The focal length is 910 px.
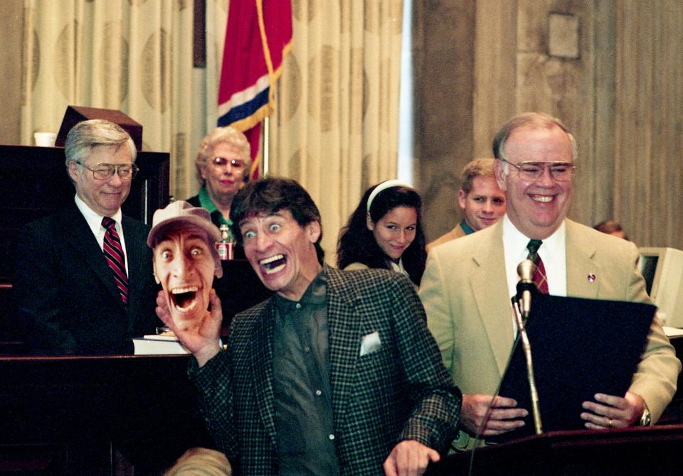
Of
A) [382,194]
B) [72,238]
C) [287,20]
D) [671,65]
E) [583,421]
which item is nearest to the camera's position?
[583,421]

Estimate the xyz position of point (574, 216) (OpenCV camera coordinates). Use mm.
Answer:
(2080, -194, 8156)

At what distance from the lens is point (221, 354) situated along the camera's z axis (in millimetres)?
2814

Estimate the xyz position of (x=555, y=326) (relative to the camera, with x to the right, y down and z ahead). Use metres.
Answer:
(0.54, 0.22, 2.30)

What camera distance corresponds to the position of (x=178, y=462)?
9.36ft

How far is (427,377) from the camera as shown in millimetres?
2627

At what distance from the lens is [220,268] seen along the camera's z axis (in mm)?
2945

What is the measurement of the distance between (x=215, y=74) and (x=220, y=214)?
1.74m

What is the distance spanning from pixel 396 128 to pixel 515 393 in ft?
16.7

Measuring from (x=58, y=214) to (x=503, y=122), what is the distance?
466cm

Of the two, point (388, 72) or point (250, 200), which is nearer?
point (250, 200)

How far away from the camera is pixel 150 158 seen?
5.05 m

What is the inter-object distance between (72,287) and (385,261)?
1.51 meters

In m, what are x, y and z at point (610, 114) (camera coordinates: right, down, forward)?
(2.41, -1.11, 8.21)

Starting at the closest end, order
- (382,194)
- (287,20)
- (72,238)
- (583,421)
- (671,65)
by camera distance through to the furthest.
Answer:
(583,421), (72,238), (382,194), (287,20), (671,65)

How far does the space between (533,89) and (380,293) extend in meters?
5.50

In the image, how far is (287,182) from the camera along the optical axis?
285 cm

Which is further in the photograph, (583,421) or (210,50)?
(210,50)

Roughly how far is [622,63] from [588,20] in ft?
1.64

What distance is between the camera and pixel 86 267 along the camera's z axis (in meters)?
3.69

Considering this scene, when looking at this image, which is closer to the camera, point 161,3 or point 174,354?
point 174,354

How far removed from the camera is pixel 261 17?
6.50 meters

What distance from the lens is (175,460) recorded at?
9.86 ft
